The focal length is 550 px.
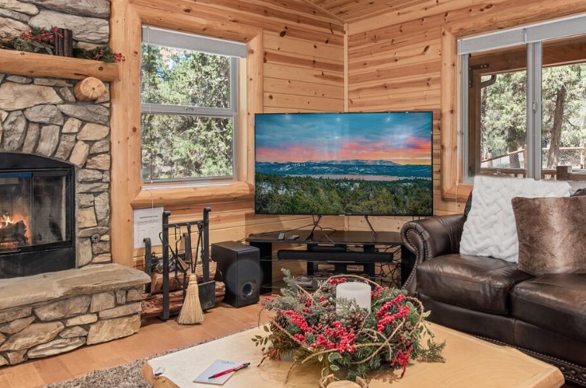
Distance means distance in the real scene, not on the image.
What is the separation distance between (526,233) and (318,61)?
9.15ft

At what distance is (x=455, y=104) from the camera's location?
434 cm

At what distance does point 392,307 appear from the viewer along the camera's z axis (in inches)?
68.5

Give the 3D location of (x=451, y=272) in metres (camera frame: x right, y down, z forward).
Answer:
(0.87, 0.43, 2.90)

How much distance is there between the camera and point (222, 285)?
400 cm

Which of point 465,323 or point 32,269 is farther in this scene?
point 32,269

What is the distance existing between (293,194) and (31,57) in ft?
6.38

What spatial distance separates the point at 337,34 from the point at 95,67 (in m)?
2.38

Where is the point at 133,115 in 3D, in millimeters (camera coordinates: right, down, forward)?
(-1085, -528, 3935)

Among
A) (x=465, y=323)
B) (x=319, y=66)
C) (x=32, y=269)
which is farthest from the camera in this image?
(x=319, y=66)

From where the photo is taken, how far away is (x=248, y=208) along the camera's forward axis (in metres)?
4.57

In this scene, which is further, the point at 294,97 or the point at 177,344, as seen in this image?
the point at 294,97

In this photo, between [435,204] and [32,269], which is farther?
[435,204]

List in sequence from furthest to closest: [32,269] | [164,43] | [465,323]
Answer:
[164,43] > [32,269] > [465,323]

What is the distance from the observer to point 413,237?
3288mm

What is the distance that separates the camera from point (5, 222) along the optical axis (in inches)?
136

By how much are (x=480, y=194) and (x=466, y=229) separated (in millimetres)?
248

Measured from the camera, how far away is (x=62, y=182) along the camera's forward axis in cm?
365

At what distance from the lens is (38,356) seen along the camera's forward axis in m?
3.07

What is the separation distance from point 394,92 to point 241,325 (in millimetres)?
2459

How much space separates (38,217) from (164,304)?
3.07 ft

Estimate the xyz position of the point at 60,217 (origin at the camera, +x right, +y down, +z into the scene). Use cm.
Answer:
(-146, 16, 363)

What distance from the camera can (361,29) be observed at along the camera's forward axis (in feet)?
16.6
